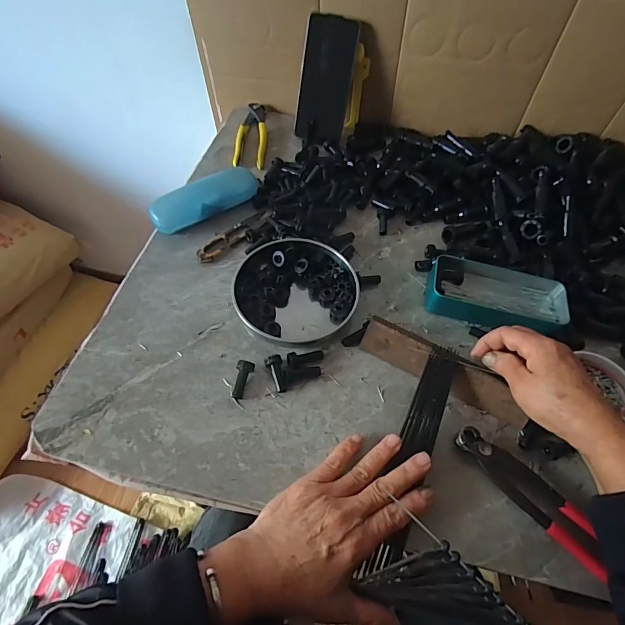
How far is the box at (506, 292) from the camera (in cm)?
45.2
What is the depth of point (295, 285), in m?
0.43
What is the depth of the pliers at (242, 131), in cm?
61.9
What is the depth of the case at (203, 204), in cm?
50.8
